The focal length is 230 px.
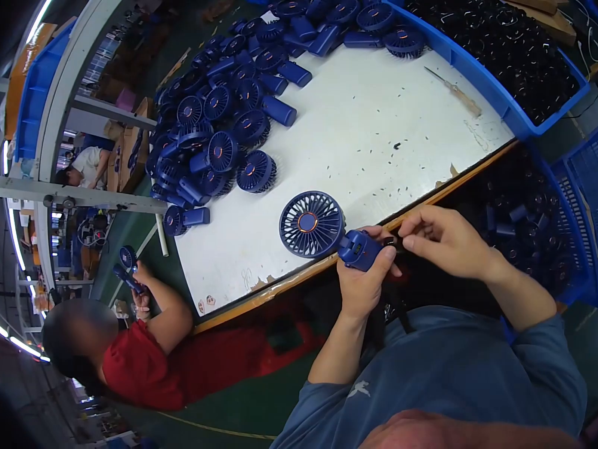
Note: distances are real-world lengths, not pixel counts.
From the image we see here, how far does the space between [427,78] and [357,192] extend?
10.94 inches

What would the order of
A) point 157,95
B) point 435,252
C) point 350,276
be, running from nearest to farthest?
point 435,252, point 350,276, point 157,95

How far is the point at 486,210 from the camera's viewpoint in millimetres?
556

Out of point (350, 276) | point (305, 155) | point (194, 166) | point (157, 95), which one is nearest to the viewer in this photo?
point (350, 276)

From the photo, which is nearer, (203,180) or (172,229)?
(203,180)

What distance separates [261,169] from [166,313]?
49.2 centimetres

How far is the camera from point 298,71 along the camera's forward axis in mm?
449

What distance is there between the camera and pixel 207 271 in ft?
1.872

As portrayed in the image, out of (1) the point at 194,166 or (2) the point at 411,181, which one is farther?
(1) the point at 194,166

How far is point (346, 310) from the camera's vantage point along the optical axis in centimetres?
31.5

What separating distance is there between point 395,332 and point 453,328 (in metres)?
0.123

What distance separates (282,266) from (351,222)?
163 millimetres

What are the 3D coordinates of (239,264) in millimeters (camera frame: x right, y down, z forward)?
(-139, 92, 514)

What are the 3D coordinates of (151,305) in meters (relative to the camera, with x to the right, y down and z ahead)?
(-0.616, 0.335, 0.771)

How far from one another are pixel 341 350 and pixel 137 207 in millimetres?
691

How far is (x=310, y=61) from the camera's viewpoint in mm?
467

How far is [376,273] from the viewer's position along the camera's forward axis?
0.280m

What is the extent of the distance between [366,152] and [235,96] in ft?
1.185

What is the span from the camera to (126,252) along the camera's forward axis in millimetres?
714

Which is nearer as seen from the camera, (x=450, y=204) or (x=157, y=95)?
(x=450, y=204)

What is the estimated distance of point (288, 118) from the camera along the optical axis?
44.5 centimetres

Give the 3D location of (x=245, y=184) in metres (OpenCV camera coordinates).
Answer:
(-0.110, -0.083, 0.465)

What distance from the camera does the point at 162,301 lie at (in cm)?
64.0
